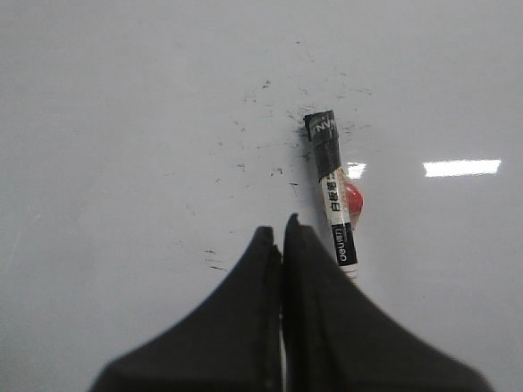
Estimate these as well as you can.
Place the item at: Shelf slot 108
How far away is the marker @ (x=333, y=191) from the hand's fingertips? 18.9 cm
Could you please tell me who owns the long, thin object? I can't tell from the photo.
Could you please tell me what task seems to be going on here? A gripper seems to be positioned over a pale surface, perhaps to pick up one of the items on it.
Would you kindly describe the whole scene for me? A thin black and pale grey stick-like object lies on a pale, scuffed surface, with a rounded red item partly hidden behind it. A dark, blurry gripper reaches in from the bottom of the view, and a bright patch of light shows on the right.
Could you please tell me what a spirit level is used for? A spirit level is used to check whether a surface is perfectly horizontal or vertical.
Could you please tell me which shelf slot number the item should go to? The item should go to shelf slot 108.
